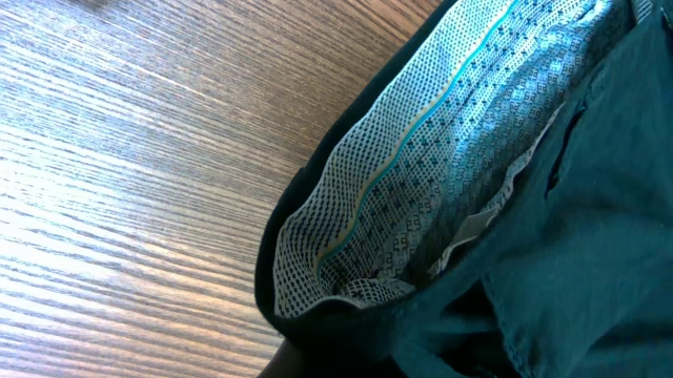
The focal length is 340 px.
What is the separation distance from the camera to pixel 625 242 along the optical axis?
0.753 feet

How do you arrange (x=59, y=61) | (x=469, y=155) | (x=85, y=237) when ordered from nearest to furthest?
(x=59, y=61)
(x=85, y=237)
(x=469, y=155)

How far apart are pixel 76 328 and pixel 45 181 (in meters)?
0.070

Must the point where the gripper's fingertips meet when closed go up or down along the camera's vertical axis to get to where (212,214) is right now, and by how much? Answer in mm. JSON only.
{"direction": "up", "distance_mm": 23}

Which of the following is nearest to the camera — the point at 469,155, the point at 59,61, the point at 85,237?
the point at 59,61

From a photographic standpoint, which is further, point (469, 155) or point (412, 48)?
point (469, 155)

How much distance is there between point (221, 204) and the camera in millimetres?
146

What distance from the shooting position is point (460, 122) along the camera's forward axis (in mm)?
153

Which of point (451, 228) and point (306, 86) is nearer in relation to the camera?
point (306, 86)

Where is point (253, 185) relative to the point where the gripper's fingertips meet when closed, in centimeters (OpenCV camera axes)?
(-3.5, -3.6, 5.2)

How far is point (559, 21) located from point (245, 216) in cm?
17.0

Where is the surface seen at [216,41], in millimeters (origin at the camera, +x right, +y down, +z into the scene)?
(-44, -54, 123)

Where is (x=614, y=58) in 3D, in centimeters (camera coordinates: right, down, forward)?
(14.4, -6.9, 17.5)

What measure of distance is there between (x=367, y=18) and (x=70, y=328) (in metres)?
0.183

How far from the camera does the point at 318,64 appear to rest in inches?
5.33

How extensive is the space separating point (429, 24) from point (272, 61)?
0.065 meters

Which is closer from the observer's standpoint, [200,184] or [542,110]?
[200,184]

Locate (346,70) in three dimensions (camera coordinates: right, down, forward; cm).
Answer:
(0.4, -4.9, 13.9)

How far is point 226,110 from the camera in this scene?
13.2cm

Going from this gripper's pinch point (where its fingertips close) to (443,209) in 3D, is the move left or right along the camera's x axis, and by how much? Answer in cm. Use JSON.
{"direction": "right", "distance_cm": 5.1}

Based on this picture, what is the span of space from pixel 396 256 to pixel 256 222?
0.064 metres

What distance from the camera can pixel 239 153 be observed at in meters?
0.140

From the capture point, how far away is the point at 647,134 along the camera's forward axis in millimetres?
204

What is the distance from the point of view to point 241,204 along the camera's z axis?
0.149 m

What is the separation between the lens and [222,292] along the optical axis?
0.534ft

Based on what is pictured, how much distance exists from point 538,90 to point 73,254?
8.65 inches

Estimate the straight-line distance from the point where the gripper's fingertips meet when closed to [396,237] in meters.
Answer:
0.060
